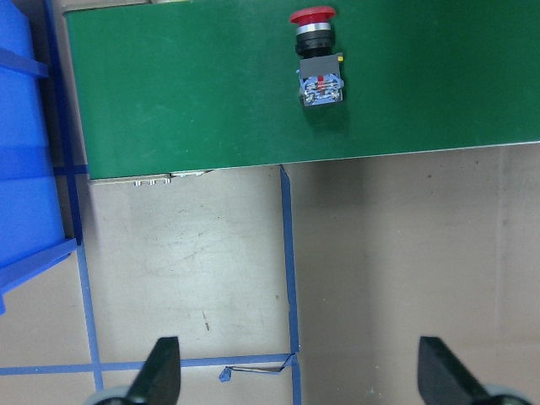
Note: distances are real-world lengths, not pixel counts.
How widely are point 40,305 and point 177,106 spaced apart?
299mm

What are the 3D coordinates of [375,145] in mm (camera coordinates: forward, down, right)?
(363, -54, 95)

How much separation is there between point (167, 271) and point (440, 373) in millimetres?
376

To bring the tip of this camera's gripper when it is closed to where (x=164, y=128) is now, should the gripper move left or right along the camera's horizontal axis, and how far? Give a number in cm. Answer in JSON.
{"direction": "left", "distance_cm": 11.3}

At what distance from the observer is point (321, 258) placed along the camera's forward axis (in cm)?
45.2

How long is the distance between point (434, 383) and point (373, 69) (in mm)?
293

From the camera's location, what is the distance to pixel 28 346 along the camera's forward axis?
0.472m

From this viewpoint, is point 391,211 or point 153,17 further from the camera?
point 391,211

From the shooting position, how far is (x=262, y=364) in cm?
47.2

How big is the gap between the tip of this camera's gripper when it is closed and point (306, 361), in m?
0.339

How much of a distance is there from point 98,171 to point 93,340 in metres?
0.224

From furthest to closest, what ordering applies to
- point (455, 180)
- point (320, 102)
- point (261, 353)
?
1. point (261, 353)
2. point (455, 180)
3. point (320, 102)

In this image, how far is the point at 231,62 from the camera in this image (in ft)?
1.171

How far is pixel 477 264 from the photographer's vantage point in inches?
17.77

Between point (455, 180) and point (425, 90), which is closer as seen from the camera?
point (425, 90)

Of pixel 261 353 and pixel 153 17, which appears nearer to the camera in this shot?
pixel 153 17

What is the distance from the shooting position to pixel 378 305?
1.508 feet

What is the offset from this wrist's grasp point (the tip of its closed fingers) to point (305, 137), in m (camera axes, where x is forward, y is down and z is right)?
(0.204, -0.120, 0.019)

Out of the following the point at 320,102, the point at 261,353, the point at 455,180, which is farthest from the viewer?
the point at 261,353

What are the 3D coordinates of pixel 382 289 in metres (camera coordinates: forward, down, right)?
(0.457, 0.100, 0.129)

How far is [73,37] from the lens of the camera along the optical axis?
0.353m

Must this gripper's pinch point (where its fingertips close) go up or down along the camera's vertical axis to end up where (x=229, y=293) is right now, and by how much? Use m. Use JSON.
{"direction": "down", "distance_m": 0.047}

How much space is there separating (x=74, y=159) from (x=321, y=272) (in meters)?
0.307

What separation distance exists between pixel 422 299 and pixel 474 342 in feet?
0.280

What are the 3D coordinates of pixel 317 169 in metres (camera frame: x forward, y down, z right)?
(0.437, -0.039, 0.051)

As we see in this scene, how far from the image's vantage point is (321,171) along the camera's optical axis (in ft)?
1.435

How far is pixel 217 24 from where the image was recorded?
35.1 centimetres
